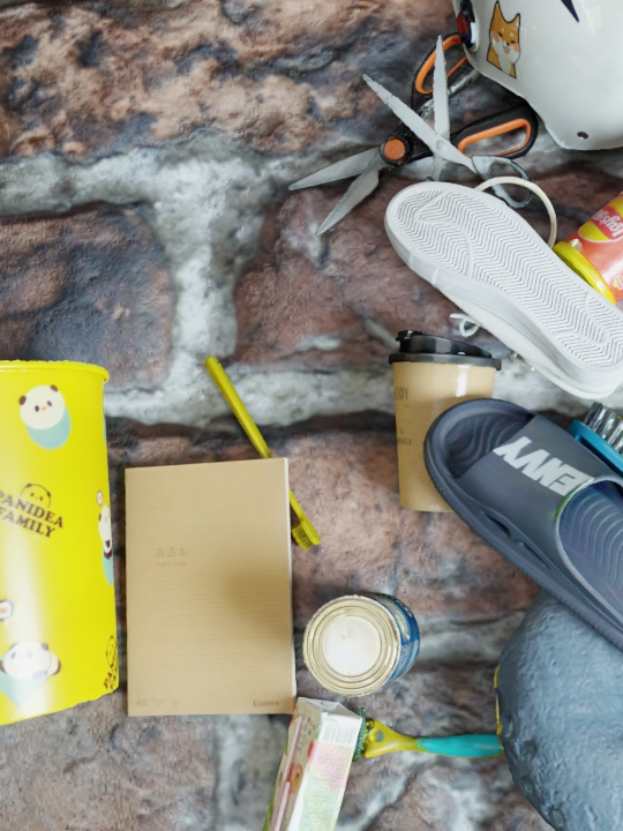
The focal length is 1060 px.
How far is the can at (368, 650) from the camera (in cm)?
82.9
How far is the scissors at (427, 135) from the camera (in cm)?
93.5
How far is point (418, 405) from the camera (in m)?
0.82
